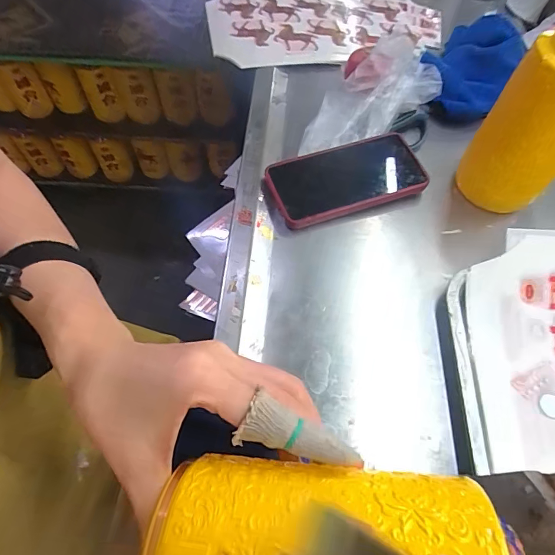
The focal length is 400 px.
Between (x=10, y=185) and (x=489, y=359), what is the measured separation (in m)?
0.416

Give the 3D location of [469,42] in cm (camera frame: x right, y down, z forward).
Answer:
(25.2, -30.8, 52.1)

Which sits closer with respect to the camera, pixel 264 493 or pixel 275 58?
pixel 264 493

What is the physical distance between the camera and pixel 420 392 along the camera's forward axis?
33.3 centimetres

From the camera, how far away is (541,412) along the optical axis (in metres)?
0.325

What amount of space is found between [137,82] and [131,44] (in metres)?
0.079

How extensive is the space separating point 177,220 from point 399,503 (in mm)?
1133

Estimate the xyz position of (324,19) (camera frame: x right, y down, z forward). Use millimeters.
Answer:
(71, -385, 594)

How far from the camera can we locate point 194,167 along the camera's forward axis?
116.6 cm

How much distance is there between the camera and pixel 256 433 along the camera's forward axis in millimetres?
192

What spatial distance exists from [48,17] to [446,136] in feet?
3.321

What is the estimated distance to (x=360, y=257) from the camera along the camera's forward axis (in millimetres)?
394

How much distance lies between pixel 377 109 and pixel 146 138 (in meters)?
0.802

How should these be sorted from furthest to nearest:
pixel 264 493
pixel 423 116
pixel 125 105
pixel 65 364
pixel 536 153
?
1. pixel 125 105
2. pixel 423 116
3. pixel 536 153
4. pixel 65 364
5. pixel 264 493

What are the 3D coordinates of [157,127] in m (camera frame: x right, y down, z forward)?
(-0.320, -0.398, 1.056)

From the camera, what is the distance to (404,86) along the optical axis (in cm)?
46.9

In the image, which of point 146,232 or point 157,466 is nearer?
point 157,466

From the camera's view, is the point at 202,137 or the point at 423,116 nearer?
the point at 423,116

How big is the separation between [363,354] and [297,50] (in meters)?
0.440

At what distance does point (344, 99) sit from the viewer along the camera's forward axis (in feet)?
1.560

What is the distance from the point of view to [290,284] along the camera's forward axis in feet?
1.234

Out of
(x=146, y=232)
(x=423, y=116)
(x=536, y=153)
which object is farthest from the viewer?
(x=146, y=232)

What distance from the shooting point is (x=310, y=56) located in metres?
0.559
